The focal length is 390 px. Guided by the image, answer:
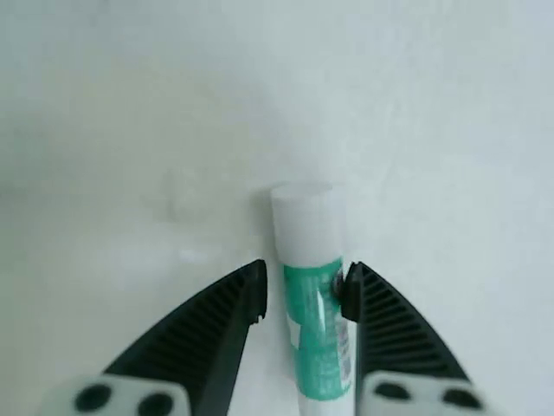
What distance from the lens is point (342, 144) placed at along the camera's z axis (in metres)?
0.138

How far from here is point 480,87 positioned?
0.135 m

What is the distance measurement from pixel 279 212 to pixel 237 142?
0.095 feet

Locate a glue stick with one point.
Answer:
(313, 329)

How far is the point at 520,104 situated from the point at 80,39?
0.149m

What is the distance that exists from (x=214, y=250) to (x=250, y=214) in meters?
0.020

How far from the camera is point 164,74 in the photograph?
127mm

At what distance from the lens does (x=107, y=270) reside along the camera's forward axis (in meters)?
0.148

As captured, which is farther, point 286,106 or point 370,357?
point 286,106

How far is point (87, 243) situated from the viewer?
14.4 cm

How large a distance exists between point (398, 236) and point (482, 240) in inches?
1.40

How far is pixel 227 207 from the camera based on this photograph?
14.3cm

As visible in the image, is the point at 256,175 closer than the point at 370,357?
No

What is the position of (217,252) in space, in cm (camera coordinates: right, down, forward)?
(-2.6, 1.7, 14.9)

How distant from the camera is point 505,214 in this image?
0.154 metres

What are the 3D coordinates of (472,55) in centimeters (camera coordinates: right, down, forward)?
(6.3, -5.1, 13.2)

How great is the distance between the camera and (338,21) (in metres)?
0.125
